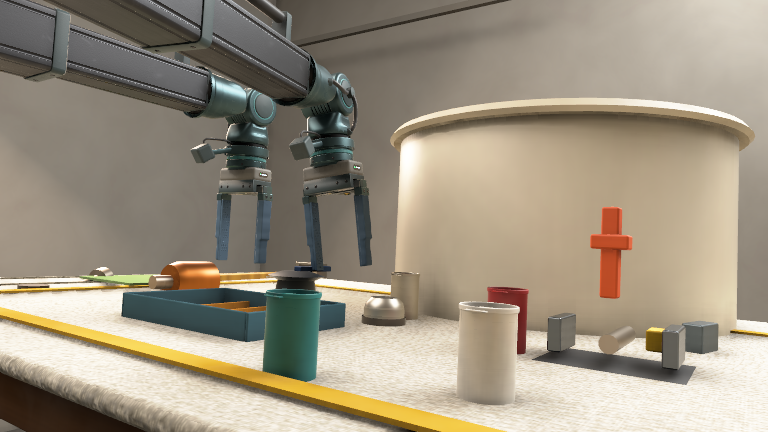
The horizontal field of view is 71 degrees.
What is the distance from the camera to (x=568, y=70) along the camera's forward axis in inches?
94.99

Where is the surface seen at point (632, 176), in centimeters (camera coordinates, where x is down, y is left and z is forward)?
(-4.6, -28.7, 62.7)

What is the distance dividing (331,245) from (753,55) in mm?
2139

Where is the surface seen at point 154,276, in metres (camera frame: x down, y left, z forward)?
(0.095, 0.361, 0.854)

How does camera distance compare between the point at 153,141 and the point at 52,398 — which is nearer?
the point at 52,398

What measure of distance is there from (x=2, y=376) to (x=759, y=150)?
2.326m

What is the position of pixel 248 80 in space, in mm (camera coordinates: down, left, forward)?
(-158, 158, 631)

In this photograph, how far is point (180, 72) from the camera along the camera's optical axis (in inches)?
29.40

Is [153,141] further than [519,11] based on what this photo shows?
Yes

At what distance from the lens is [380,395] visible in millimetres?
330

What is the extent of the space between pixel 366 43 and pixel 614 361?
283.4cm

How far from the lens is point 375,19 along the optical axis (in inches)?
119.79

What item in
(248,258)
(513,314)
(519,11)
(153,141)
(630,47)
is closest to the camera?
(513,314)

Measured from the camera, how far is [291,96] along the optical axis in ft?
2.273

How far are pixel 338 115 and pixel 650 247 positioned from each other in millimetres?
436

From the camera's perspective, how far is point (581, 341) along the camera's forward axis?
57.3 centimetres

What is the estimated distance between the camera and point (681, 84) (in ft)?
7.073

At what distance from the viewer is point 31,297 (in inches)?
28.01

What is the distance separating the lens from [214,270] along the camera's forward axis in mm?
922

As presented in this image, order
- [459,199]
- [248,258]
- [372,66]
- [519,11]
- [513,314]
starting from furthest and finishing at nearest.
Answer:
[248,258] → [372,66] → [519,11] → [459,199] → [513,314]

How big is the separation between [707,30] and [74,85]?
270.2cm

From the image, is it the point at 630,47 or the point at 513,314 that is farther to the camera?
the point at 630,47

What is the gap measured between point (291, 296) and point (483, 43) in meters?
2.534
